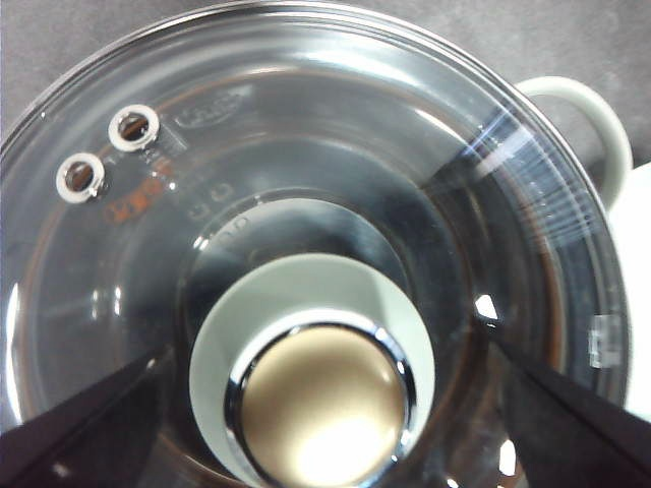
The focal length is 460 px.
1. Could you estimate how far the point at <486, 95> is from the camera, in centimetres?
17.3 cm
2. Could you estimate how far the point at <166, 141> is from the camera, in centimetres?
17.4 cm
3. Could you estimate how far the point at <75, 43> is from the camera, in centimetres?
28.8 cm
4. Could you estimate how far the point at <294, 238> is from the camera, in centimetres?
25.2 cm
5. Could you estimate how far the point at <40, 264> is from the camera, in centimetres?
17.0 cm
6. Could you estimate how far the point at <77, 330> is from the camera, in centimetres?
19.7 cm
